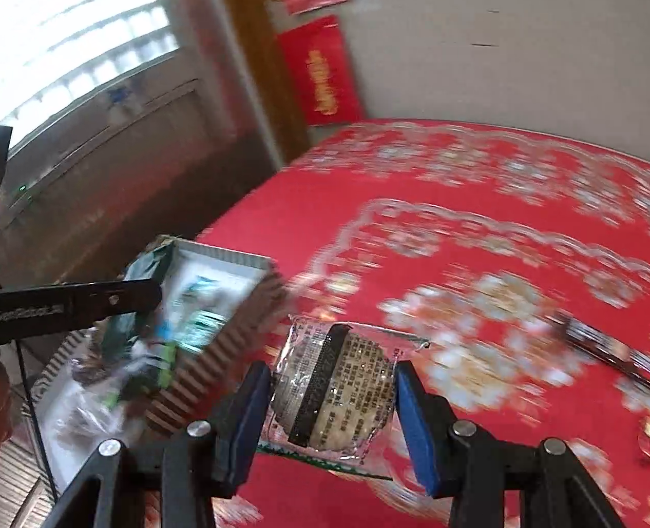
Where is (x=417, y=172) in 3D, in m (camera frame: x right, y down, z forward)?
(0.124, -0.126, 0.405)

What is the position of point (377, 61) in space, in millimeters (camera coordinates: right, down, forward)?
(103, -411, 538)

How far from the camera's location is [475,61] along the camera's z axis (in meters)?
0.426

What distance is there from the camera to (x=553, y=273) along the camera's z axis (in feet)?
0.737

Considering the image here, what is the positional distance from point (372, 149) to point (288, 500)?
0.498m

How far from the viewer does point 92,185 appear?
454mm

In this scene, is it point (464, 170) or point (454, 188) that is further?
point (464, 170)

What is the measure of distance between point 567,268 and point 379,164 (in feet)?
0.998

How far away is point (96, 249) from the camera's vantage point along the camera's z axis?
1.605ft

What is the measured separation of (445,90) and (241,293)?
1.673ft

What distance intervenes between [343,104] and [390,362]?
0.662 m

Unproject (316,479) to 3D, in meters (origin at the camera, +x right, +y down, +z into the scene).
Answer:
(-0.006, 0.134, 0.164)

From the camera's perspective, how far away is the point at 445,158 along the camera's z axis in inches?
16.40

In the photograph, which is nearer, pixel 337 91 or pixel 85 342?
pixel 85 342

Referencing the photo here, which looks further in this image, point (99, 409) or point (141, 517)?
point (99, 409)

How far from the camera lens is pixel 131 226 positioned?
0.540 metres

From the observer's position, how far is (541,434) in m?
0.140

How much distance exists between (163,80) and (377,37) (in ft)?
1.407

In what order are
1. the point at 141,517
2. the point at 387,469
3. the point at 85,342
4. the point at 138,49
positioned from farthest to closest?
1. the point at 138,49
2. the point at 85,342
3. the point at 387,469
4. the point at 141,517

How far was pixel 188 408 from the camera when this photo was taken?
0.712ft

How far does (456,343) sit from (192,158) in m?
0.619

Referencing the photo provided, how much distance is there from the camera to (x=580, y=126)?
371 millimetres

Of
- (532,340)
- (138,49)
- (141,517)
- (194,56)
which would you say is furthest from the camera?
(194,56)
